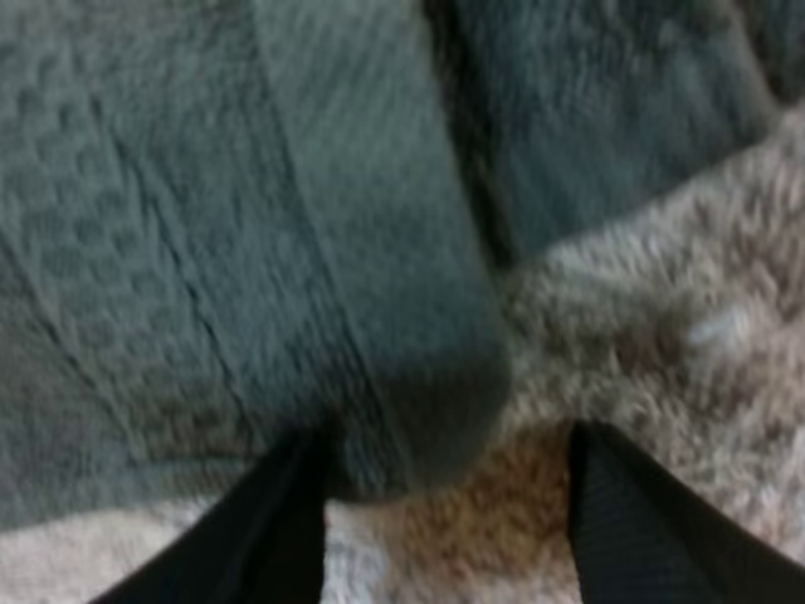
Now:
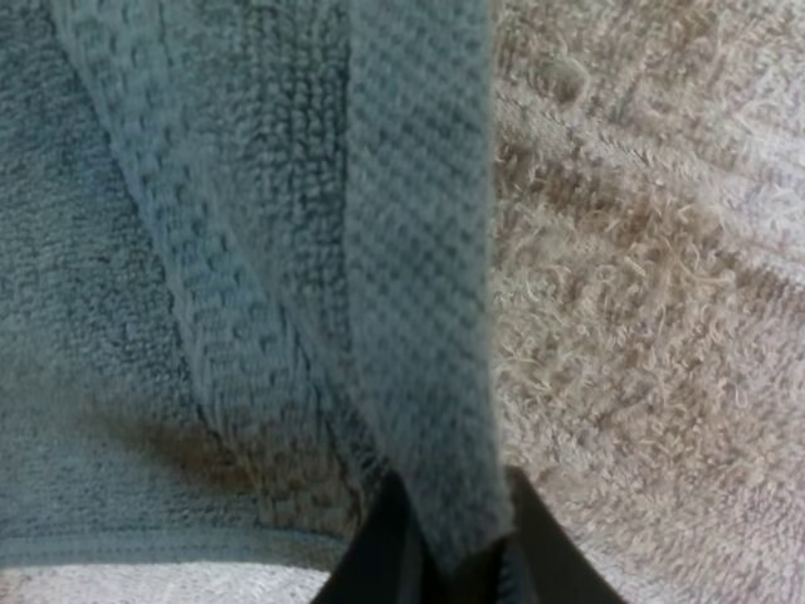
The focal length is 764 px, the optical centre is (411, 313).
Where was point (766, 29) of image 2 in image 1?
out of view
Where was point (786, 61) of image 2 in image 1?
out of view
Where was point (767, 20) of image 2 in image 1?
out of view
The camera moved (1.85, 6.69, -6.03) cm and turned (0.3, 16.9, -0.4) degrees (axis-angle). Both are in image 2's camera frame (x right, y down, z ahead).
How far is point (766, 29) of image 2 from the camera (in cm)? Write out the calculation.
Same point in image 1: out of view, so can't triangulate
Estimated depth ~ 16.4 cm
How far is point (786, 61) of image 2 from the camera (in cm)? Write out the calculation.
Same point in image 1: out of view, so can't triangulate
Estimated depth ~ 16.5 cm
